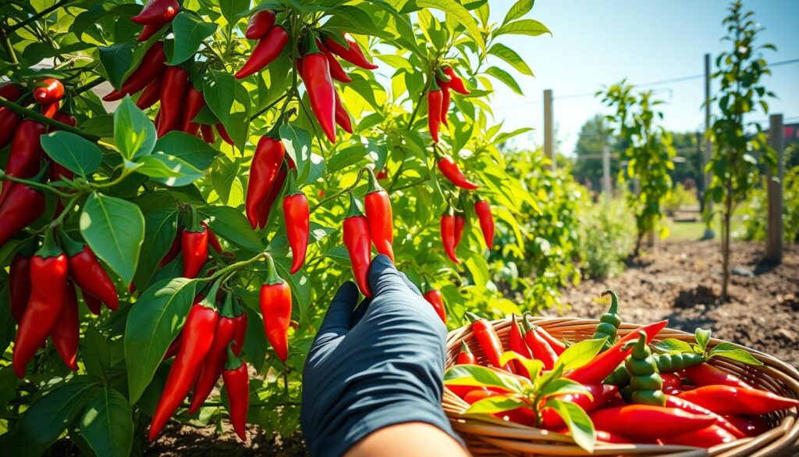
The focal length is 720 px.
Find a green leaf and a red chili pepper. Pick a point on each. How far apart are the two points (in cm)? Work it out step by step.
Green leaf: at (155, 329), depth ~ 53.3 cm
Red chili pepper: at (40, 301), depth ~ 51.3 cm
Difference in the image plane ~ 7.9 cm
Depth difference = 53.3 - 51.3 = 2.0 cm
Distance = sqrt(difference in the image plane**2 + depth difference**2) = sqrt(7.9**2 + 2.0**2) = 8.1 cm
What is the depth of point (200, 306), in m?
0.545
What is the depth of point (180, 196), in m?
0.626
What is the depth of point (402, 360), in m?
0.544
